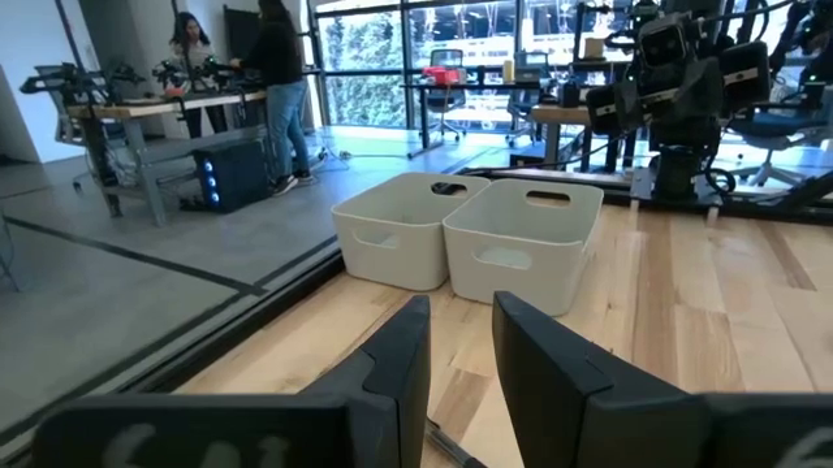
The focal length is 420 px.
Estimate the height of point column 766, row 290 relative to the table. It's 0.000 meters up.
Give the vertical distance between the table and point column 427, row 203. Its height is 0.030 meters.
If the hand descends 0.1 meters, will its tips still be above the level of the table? Yep.
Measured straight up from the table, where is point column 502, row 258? Its height is 0.051 meters.
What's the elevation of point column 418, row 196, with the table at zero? It's 0.039 meters up.
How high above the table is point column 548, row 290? It's 0.032 meters up.
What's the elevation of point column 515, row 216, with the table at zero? Its height is 0.026 meters.
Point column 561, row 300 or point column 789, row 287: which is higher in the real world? Point column 561, row 300 is higher.
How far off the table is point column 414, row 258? It's 0.040 meters up.
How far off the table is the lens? It's 0.247 meters up.
